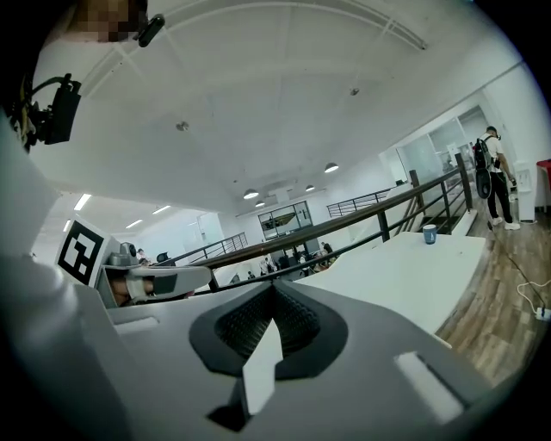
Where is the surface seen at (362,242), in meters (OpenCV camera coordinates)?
(0.680, 0.194, 0.892)

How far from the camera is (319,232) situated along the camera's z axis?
33.33 inches

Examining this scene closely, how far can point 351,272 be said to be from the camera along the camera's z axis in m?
0.620

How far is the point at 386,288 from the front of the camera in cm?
39.1

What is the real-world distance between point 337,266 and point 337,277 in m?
0.136

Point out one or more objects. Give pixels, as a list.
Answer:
- blue cup (429, 234)

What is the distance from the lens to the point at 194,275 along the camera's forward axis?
0.427ft

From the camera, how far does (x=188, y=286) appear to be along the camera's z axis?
122 mm

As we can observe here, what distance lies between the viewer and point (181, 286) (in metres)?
0.115

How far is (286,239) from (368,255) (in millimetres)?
549

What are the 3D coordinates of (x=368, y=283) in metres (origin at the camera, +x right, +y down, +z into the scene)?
(0.418, 0.297, 0.471)

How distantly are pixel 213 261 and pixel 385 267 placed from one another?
1.041m

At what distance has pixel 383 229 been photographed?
892 millimetres

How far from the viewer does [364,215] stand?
2.841ft
